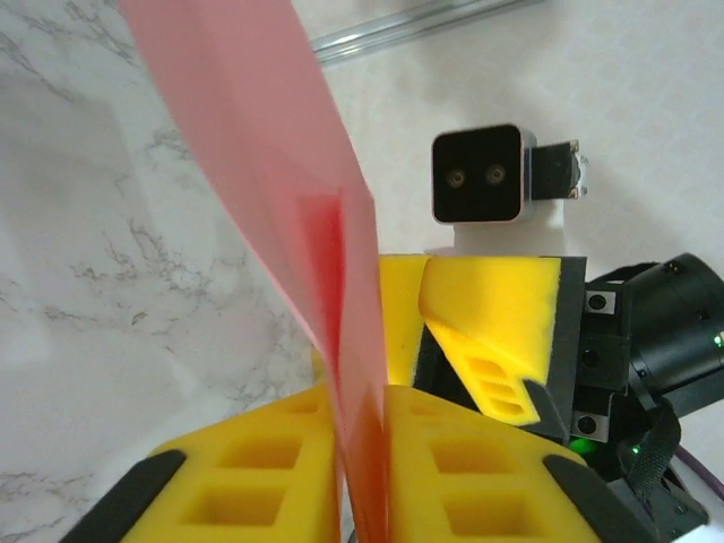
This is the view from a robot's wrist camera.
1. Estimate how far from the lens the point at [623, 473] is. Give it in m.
0.224 m
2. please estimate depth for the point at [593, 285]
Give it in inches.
6.9 in
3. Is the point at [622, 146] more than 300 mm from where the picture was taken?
yes
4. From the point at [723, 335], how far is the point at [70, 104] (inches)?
14.4 in
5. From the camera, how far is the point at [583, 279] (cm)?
13.6 cm
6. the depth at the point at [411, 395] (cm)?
8.4 cm
